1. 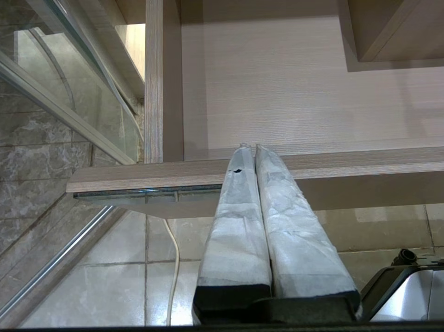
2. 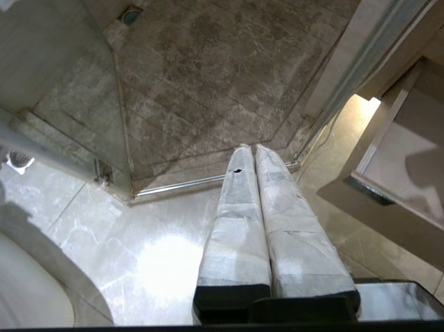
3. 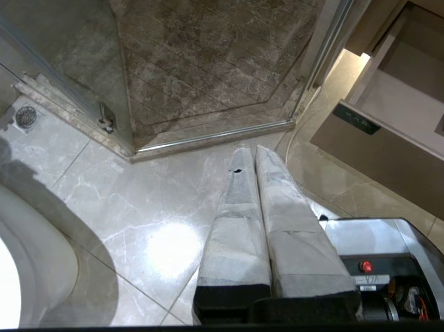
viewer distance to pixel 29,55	47.8 cm.
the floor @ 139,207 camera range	95.6 cm.
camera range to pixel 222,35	109.8 cm.
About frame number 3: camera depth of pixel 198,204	96.2 cm.
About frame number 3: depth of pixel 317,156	101.2 cm.
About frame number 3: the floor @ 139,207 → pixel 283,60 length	71.0 cm.
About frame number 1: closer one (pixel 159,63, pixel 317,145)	Pixel 159,63.
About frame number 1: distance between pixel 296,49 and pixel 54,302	59.9 cm.
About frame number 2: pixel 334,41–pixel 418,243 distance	76.4 cm.
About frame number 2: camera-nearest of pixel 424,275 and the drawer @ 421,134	The drawer @ 421,134.
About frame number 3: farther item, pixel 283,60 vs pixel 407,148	Pixel 283,60.
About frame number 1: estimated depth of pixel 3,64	25.4 cm.
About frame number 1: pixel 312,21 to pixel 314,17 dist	0.7 cm.
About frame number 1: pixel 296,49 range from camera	40.9 cm.
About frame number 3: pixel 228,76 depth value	105.4 cm.
